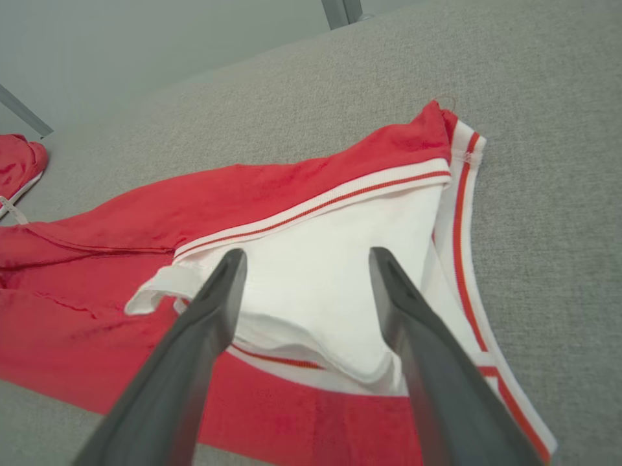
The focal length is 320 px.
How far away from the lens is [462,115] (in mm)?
195

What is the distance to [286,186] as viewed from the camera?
7.73 inches

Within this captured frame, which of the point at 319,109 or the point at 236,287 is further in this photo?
the point at 319,109

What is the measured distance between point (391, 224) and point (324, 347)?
0.211ft

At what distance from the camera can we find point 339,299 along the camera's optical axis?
0.492 feet

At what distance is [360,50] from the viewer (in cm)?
27.9

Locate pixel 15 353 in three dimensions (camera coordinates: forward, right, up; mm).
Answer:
(224, -223, -92)

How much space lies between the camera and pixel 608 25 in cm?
19.9

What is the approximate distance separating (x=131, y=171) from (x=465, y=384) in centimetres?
33.2

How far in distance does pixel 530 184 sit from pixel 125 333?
23.7cm

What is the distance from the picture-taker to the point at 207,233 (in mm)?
201

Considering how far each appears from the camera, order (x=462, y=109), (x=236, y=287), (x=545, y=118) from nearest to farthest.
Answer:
1. (x=236, y=287)
2. (x=545, y=118)
3. (x=462, y=109)

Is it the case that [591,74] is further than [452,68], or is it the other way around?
[452,68]

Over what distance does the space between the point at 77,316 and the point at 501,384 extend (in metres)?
0.245

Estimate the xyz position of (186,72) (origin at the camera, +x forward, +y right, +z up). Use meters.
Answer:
(0.739, -0.296, 0.381)

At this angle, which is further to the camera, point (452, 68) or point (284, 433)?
point (452, 68)

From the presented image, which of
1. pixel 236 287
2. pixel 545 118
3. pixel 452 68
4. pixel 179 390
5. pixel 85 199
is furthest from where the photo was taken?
pixel 85 199

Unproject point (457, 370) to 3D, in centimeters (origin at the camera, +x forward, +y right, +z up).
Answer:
(6.6, 3.0, -2.8)

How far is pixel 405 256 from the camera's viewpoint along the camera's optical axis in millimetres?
146

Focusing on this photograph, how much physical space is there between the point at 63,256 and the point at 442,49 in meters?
0.344

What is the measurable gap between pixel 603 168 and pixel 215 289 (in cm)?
18.0

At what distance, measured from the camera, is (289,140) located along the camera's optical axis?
0.237m

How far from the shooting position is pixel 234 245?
7.45 inches
